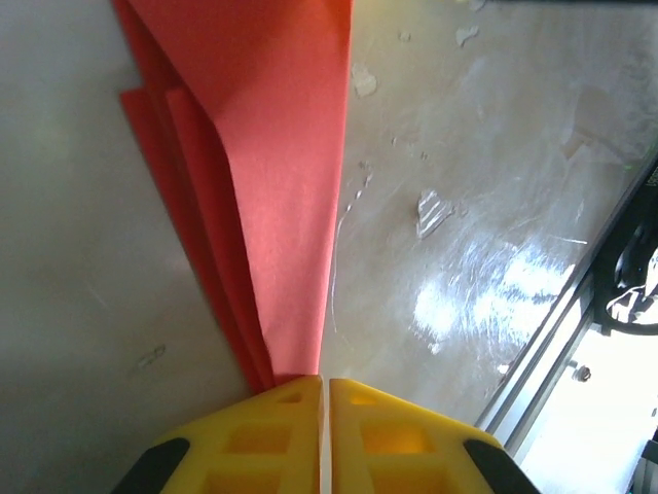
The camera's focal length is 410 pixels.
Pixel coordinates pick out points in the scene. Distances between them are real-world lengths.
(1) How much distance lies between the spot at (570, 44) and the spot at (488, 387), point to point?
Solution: 13.6 centimetres.
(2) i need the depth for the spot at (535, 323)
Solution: 18.7 centimetres.
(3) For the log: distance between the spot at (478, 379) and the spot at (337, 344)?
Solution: 8.8 centimetres.
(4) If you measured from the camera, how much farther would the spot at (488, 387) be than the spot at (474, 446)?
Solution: 10.6 centimetres.
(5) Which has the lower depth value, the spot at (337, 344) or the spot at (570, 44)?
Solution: The spot at (337, 344).
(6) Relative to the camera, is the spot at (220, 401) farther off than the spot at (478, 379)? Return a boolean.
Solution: False
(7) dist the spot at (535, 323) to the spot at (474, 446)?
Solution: 14.6 centimetres.
